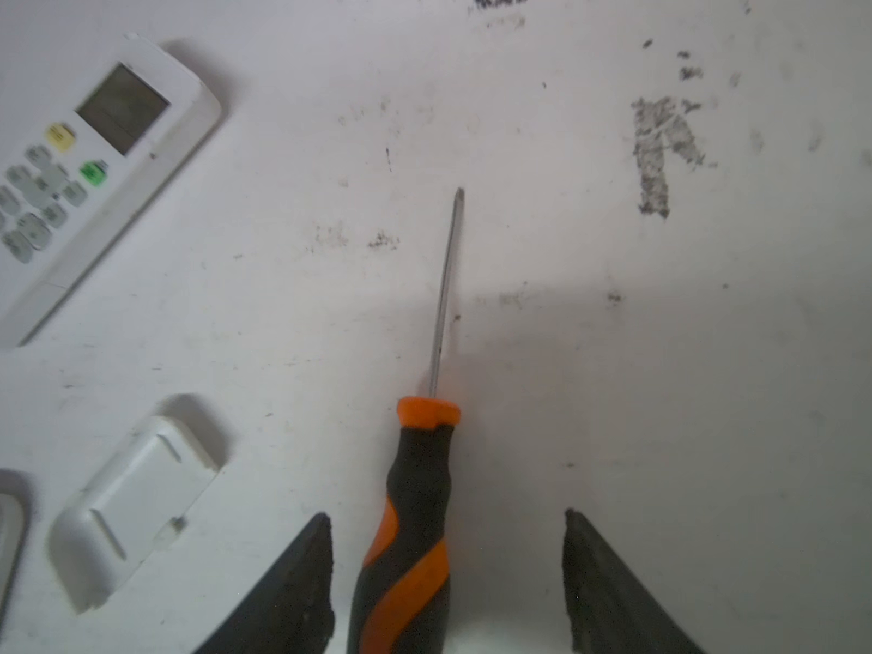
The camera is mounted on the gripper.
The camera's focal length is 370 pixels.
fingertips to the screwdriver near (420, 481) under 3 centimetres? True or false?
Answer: True
